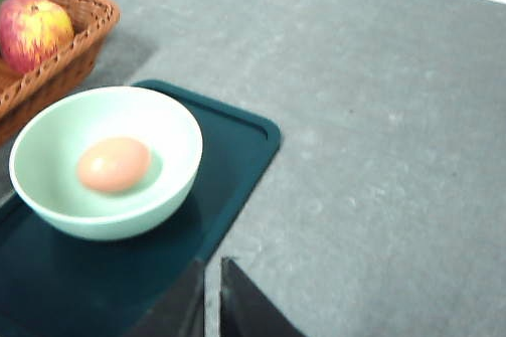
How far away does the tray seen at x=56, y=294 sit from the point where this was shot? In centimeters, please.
The tray seen at x=56, y=294 sits about 31.3 cm away.
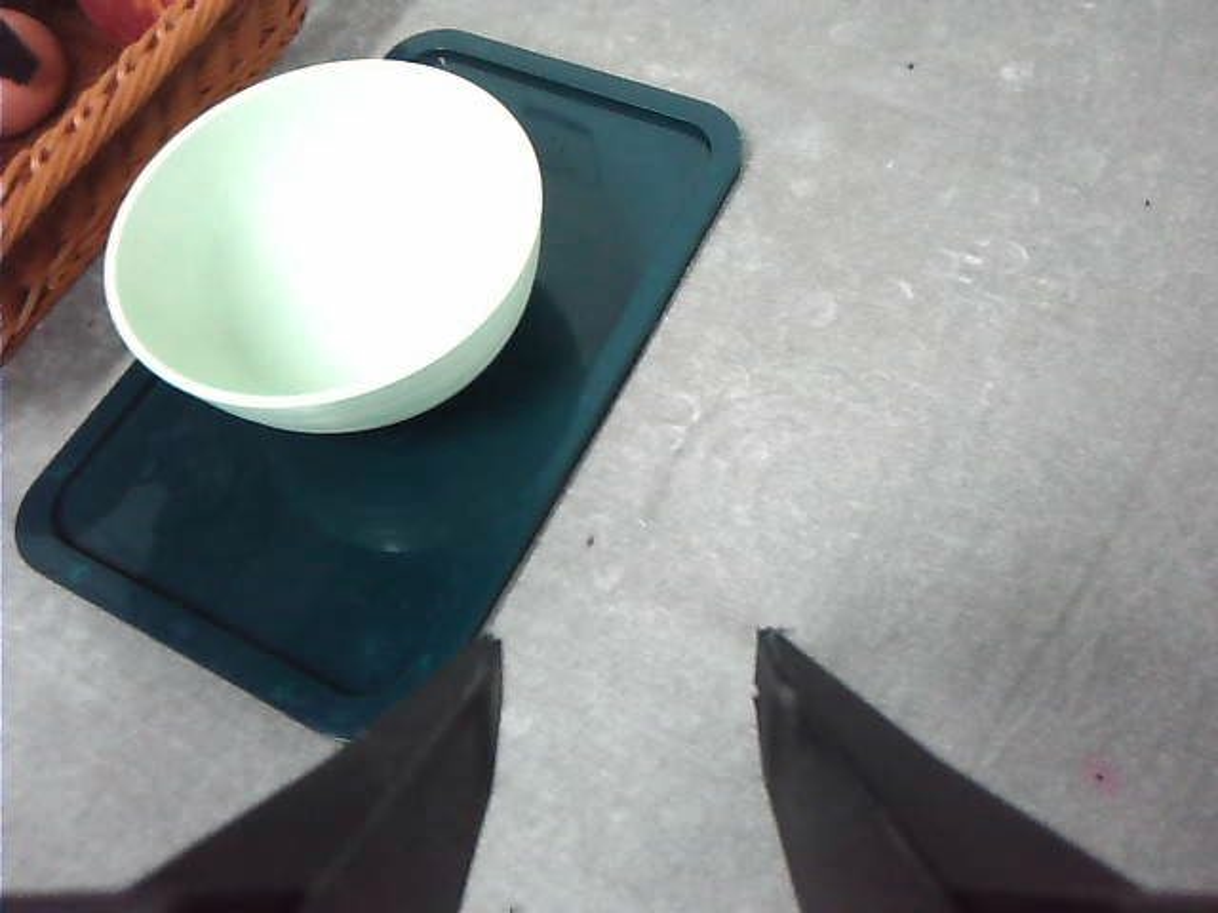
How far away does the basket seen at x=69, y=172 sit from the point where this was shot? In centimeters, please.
The basket seen at x=69, y=172 sits about 28.8 cm away.
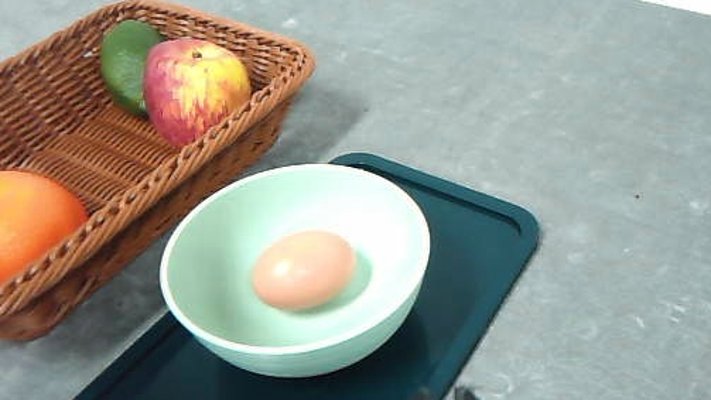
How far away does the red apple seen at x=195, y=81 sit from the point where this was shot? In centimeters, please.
The red apple seen at x=195, y=81 sits about 41.5 cm away.
